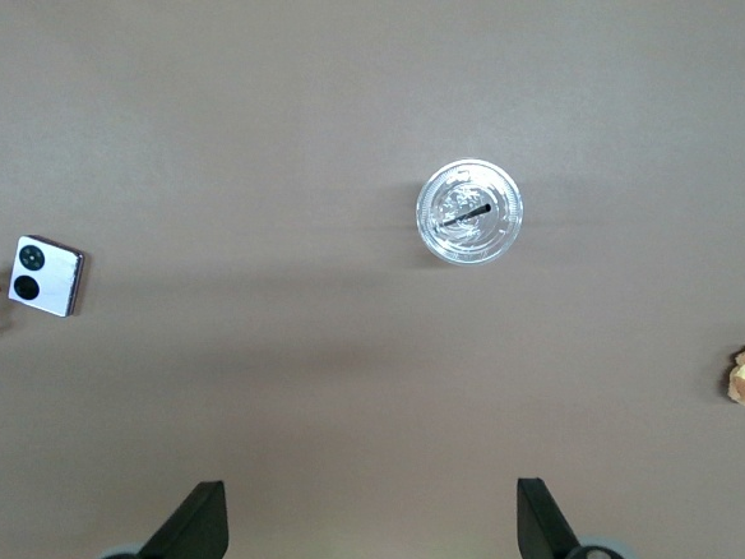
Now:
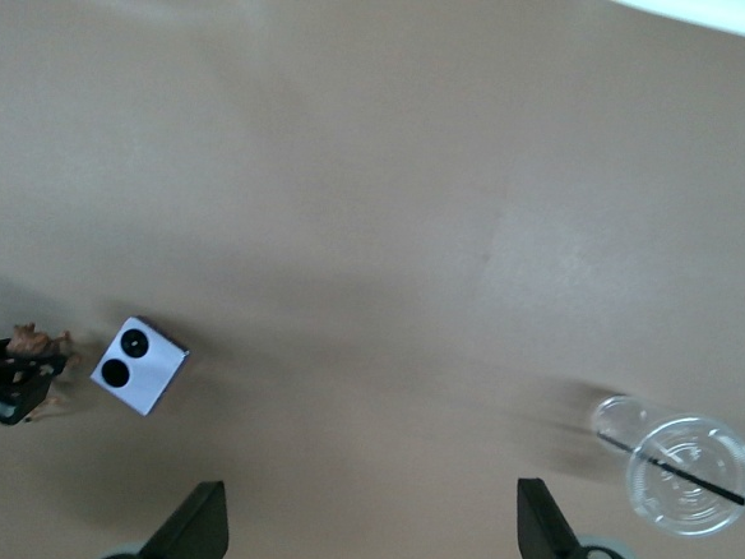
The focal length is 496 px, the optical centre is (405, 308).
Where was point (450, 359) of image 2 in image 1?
[295, 196]
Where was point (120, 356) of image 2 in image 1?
[25, 272]
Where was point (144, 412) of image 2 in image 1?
[63, 314]
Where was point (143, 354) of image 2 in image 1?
[42, 264]
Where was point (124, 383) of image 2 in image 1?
[36, 294]
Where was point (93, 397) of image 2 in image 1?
[20, 315]
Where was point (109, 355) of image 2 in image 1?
[15, 274]
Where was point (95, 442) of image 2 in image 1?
[35, 351]
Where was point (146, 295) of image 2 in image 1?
[29, 216]
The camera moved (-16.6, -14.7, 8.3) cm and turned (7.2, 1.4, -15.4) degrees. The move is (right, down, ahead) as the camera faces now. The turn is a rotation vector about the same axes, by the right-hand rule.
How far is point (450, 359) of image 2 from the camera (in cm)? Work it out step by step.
Match in image 1: (295, 196)
Lens distortion: small
With the camera's turn undone = (295, 196) rotated by (-7.2, -1.4, 15.4) degrees = (310, 233)
Parallax in x = 310 - 450 = -140 px
Pixels from centre = 310 - 405 = -95 px
Depth = (focal length * move right - pixels from centre * move ahead) / parallax = (496 * (-16.6) - (-95) * 8.3) / (-140) = (-8233.6 - (-788.5)) / (-140) = -7445.1 / (-140) = 53.2 cm
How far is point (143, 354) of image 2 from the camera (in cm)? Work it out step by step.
Match in image 1: (42, 264)
Lens distortion: small
With the camera's turn undone = (42, 264) rotated by (-7.2, -1.4, 15.4) degrees = (46, 229)
Parallax in y = 229 - 354 = -125 px
Pixels from centre = 229 - 308 = -79 px
Depth = (focal length * move down - pixels from centre * move ahead) / parallax = (496 * (-14.7) - (-79) * 8.3) / (-125) = (-7291.2 - (-655.7)) / (-125) = -6635.5 / (-125) = 53.1 cm
